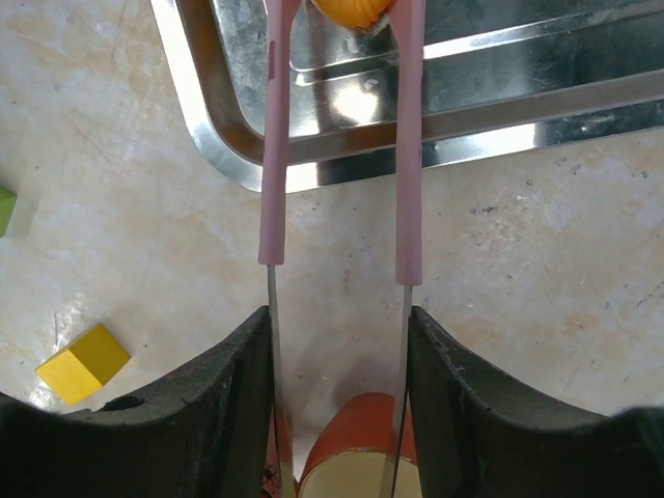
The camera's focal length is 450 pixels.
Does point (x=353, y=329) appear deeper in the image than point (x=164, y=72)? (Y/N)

Y

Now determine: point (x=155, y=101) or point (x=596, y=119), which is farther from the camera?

Point (x=155, y=101)

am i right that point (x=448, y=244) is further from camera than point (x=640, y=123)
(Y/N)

Y

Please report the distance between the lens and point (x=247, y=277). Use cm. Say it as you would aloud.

Twenty-two centimetres

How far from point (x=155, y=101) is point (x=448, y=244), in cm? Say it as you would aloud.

Fourteen centimetres

